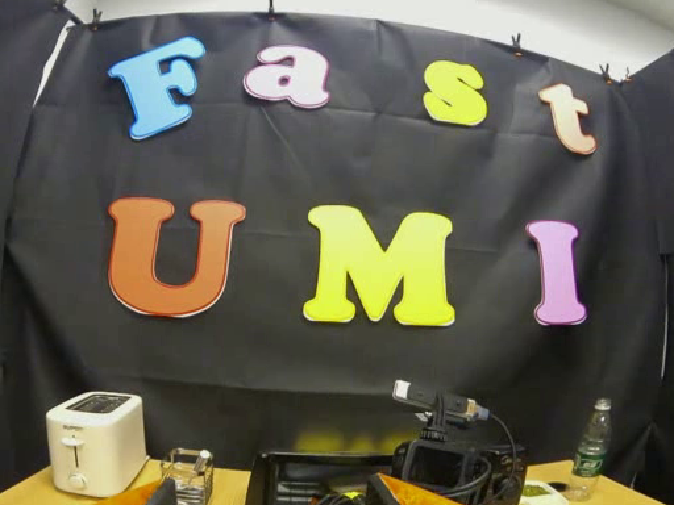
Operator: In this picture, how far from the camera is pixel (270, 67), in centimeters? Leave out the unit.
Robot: 102.1
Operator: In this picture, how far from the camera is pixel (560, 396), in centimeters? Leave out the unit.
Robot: 84.2
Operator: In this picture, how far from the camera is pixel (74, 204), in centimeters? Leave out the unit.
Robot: 81.4
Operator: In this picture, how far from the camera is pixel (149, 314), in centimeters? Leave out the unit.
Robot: 78.5
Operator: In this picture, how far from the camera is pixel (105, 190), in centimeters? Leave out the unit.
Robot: 84.2
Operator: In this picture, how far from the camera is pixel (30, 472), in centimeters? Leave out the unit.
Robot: 63.0
